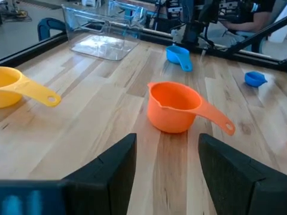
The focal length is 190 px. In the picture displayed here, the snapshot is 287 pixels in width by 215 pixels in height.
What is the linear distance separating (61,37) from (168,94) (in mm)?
395

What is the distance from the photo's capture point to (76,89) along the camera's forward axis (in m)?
0.378

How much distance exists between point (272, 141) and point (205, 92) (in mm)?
173

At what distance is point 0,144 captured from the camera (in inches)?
9.80

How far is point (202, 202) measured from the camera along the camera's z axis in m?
0.220

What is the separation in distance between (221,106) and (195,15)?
0.255 meters

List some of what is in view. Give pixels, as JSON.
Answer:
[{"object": "orange cup", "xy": [176, 107]}]

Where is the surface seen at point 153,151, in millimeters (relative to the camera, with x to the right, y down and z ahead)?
(14, 63, 274)

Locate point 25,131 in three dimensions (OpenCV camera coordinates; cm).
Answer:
(-16.2, 3.3, 27.2)

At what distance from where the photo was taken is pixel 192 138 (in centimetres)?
31.0

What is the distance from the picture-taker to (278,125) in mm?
378

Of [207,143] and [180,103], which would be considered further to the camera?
[180,103]

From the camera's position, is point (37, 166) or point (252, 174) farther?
point (37, 166)

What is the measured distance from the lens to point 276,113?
1.363 feet

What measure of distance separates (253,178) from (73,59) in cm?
49.8

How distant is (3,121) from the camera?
0.282 meters

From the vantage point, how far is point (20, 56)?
42.8cm

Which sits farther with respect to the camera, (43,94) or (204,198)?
(43,94)
